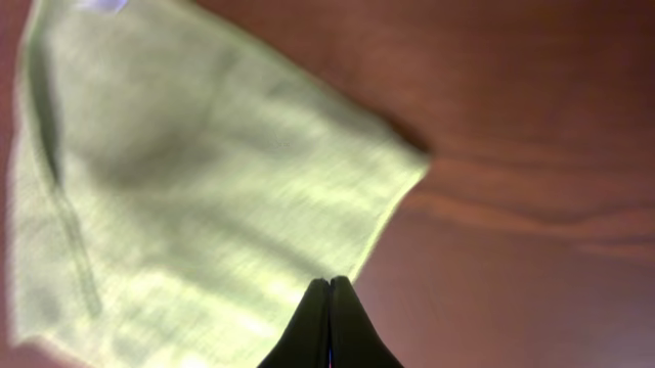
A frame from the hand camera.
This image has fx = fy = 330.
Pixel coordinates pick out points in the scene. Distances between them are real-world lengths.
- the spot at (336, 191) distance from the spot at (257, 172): 59 mm
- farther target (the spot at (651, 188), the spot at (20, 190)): the spot at (20, 190)
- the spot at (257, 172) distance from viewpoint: 244 mm
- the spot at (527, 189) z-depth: 224 mm
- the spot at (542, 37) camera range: 214 mm
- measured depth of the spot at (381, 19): 224 mm
